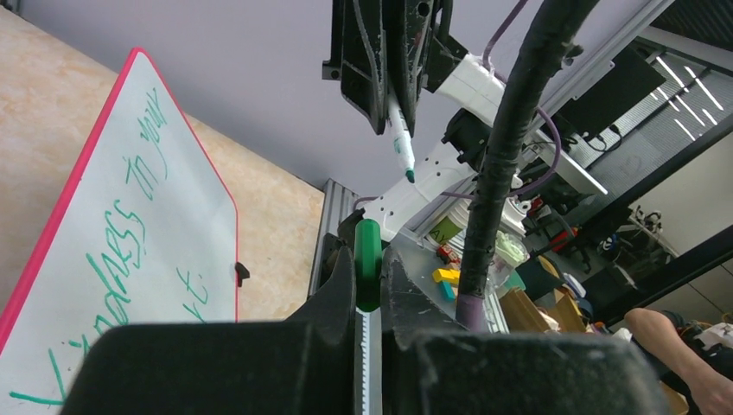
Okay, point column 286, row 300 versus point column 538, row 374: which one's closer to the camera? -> point column 538, row 374
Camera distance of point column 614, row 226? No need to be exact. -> around 4.21 metres
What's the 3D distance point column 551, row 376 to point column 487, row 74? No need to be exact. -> around 0.49 metres
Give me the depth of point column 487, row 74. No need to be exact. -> around 0.47 metres
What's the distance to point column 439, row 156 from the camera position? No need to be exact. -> around 0.61 metres
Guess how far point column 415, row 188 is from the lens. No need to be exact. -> around 0.63 metres
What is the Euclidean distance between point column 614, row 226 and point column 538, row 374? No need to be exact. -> around 4.99 metres
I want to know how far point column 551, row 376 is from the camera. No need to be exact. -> around 0.03 metres
